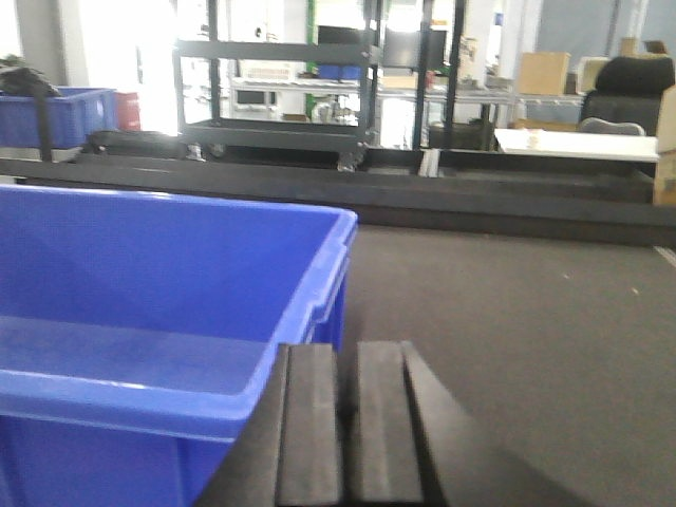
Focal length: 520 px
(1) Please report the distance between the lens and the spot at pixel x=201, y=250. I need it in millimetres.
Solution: 595 millimeters
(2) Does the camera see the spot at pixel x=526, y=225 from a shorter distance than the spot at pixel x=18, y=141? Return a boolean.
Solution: true
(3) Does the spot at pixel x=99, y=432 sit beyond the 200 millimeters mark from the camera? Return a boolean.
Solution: true
